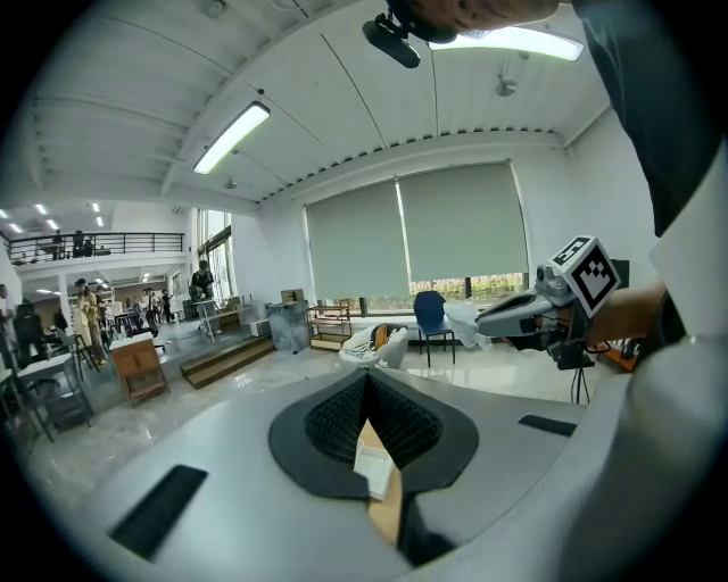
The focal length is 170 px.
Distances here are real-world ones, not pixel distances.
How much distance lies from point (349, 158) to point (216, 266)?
5.42 meters

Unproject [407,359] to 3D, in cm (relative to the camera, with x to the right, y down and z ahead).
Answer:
(55.6, 94.4, 211.0)

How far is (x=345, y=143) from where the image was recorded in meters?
1.95

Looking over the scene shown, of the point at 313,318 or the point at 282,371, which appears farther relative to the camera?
the point at 313,318

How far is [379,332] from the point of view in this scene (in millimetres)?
2210

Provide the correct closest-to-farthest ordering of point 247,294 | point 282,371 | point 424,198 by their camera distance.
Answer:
point 282,371 → point 424,198 → point 247,294

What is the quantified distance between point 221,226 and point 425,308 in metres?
6.23

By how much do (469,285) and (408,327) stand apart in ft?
3.71

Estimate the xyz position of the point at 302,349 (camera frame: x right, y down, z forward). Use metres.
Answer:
(-1.070, 1.049, 2.717)

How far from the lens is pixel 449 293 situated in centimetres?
253.9

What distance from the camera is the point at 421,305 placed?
88.08 inches

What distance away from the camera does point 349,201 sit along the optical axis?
2.77 m

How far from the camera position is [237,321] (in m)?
3.69

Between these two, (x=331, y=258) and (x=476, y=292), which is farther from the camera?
(x=331, y=258)

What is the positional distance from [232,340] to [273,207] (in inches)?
109.23

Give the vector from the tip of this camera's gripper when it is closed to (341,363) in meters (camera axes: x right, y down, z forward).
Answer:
(-0.282, 0.832, 1.792)

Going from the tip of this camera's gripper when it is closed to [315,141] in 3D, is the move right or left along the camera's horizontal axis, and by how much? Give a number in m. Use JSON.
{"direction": "left", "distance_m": 0.659}

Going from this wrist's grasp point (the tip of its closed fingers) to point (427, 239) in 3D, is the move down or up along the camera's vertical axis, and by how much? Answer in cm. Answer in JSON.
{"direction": "up", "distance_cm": 79.2}

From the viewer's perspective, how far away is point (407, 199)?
8.082ft

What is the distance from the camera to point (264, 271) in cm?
340.5

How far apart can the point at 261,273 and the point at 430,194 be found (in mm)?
3652

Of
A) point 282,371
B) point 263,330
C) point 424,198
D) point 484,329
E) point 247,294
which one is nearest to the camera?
point 484,329

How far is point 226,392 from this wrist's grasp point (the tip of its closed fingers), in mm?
2489

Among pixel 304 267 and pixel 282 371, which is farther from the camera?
pixel 304 267

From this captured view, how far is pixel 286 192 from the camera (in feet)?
9.42

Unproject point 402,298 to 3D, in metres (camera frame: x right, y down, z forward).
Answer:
(0.620, 0.178, 2.838)

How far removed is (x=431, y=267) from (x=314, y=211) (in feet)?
7.65
